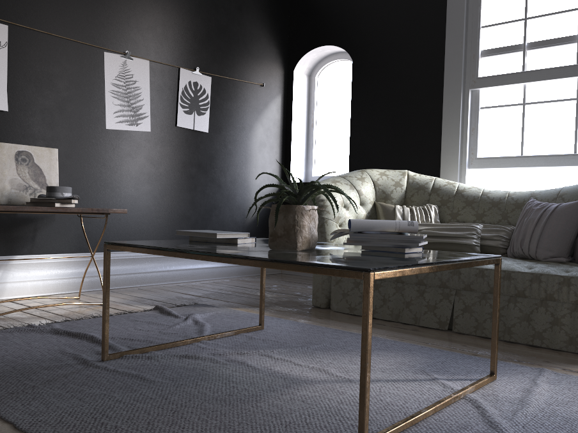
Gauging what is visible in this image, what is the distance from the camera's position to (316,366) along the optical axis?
2.64m

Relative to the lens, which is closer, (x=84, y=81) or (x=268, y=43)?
(x=84, y=81)

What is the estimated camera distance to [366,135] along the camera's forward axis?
19.8 feet

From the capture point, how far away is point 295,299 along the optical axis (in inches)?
185

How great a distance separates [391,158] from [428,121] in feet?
1.73

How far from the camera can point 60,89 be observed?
4.63 m

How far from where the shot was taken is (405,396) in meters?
2.24

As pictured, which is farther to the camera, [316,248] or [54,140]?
[54,140]

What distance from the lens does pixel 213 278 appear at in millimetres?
5890

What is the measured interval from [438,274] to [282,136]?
3462 mm

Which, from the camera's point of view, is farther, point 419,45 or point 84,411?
point 419,45

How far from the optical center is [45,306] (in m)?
3.83

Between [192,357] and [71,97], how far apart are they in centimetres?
291

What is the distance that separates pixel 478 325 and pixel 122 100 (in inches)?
139

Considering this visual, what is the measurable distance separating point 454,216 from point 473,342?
1531mm

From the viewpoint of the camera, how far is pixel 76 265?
4742 millimetres

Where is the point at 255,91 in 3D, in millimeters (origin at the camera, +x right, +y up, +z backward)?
(-373, 1398, -6349)

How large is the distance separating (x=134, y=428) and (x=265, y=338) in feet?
4.67

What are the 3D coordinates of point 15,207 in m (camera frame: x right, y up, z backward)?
(-1.72, 0.05, -3.57)

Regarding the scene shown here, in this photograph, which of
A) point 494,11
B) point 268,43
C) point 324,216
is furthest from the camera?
point 268,43

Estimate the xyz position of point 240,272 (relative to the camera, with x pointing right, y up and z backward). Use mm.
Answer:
(-534, -612, -6185)

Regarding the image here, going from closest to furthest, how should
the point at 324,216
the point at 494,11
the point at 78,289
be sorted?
the point at 324,216 → the point at 78,289 → the point at 494,11

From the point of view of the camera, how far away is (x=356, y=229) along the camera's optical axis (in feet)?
8.02
